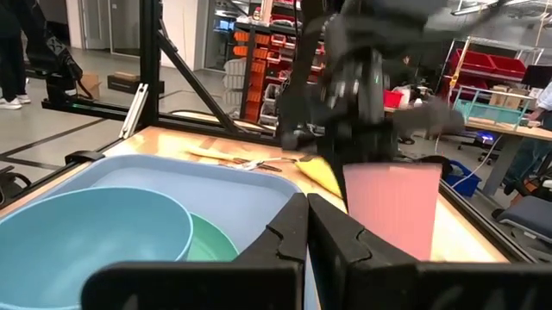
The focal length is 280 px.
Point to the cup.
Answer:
[392, 207]

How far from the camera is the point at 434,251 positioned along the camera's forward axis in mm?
427

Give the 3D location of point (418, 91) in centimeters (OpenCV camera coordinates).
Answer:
(122.3, -56.1, 240.0)

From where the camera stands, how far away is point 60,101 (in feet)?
2.253

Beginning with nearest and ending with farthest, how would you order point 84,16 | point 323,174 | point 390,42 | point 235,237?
1. point 390,42
2. point 235,237
3. point 323,174
4. point 84,16

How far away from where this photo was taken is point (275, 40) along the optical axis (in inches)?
89.29

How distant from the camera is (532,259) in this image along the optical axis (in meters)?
0.415

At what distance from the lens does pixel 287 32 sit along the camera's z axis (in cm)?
220.7

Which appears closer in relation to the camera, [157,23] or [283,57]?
[157,23]

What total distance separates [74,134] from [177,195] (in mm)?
2526

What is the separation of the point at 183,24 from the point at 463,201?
4.952 meters

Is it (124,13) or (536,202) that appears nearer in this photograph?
(536,202)

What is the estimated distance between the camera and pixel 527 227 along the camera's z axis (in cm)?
145.2

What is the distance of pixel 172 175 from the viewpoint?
19.65 inches

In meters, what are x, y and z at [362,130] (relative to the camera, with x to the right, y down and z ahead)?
(0.070, -0.021, 0.230)

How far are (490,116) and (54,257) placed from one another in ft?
9.440

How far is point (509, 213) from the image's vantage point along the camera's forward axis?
5.017 feet

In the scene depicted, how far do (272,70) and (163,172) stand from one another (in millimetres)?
1992
